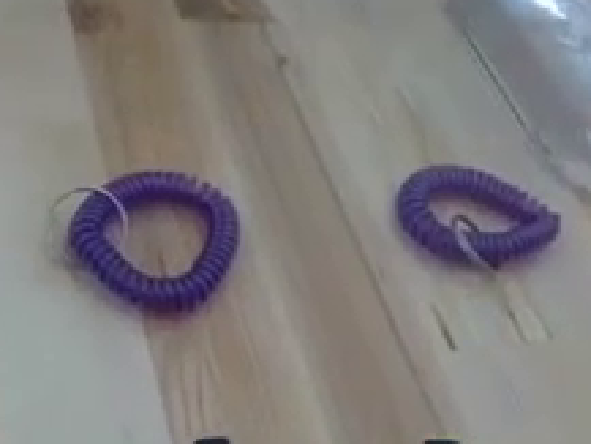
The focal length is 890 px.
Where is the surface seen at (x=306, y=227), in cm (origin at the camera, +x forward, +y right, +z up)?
(28.6, 0.3, -0.2)

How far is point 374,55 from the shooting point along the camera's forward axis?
36.3cm

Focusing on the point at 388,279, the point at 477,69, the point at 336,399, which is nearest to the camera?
the point at 336,399

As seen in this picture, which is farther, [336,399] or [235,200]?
[235,200]

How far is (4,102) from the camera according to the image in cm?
28.9

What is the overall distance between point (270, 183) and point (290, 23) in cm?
9.4

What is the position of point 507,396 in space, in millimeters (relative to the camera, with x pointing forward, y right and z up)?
(260, 62, -52)

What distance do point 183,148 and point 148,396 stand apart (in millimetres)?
98

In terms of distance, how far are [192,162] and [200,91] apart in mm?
38

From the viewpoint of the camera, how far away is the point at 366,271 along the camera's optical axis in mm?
280

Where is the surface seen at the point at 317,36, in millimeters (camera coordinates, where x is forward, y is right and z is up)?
(362, 8, 72)

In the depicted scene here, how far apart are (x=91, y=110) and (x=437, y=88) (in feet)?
0.456

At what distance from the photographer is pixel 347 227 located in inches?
11.45

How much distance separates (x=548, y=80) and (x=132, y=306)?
0.220 m

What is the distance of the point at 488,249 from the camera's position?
29.2 cm

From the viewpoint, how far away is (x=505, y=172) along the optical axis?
0.334 m

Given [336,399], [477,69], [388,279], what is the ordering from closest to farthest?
[336,399], [388,279], [477,69]

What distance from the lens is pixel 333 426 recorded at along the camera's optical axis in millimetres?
236

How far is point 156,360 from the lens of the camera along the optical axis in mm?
235

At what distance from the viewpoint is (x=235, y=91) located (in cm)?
32.5

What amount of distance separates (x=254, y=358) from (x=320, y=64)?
14.5cm
